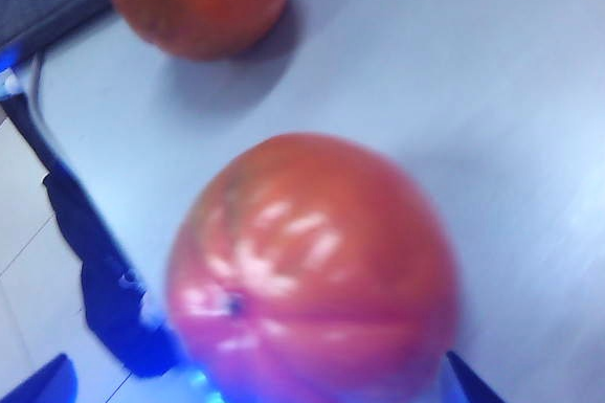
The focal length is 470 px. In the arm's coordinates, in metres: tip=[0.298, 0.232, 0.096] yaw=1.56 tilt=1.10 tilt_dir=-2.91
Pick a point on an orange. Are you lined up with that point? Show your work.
Orange: pixel (312, 276)
Going straight down, the gripper lands at: (274, 365)
Error right in the picture: about 0.011 m
Error up in the picture: about 0.017 m
Picture right, in the arm's axes = (cos(yaw), sin(yaw)) = (cos(1.56), sin(1.56)) = (0.011, 1.000)
Picture up, in the arm's axes = (-sin(yaw), cos(yaw)) = (-1.000, 0.011)
Move = error right * picture right + error up * picture up = 0.011 * (0.011, 1.000) + 0.017 * (-1.000, 0.011) = (-0.017, 0.011) m
Goal = tip + move = (0.298, 0.232) + (-0.017, 0.011) = (0.281, 0.243) m
Length of the move = sqrt((-0.017)^2 + 0.011^2) = 0.02025 m
Lined up (within 0.02 m)? 0.02025 >= 0.02, so no
